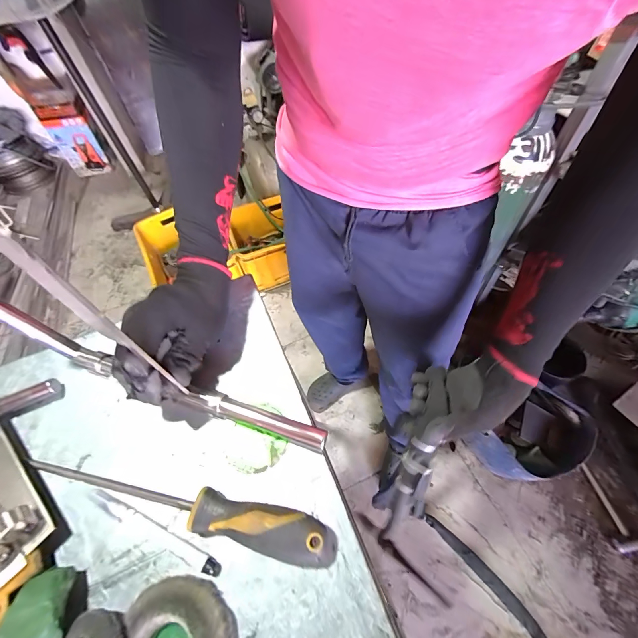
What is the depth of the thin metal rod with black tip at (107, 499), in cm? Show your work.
Opposite edges: (94, 494), (221, 572)
Physical span parallel to the image plane ~ 12.5 cm
Span in pixels = sqrt((221 - 94)**2 + (572 - 494)**2) = 149 px
Focal length ~ 310 px
Depth = focal length * physical span / span in pixels = 310 * 12.5 / 149 = 26.0 cm
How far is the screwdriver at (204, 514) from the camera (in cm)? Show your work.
Opposite edges: (30, 462), (338, 551)
Physical span parallel to the image plane ~ 27.4 cm
Span in pixels = sqrt((338 - 30)**2 + (551 - 462)**2) = 321 px
Depth = focal length * physical span / span in pixels = 310 * 27.4 / 321 = 26.5 cm
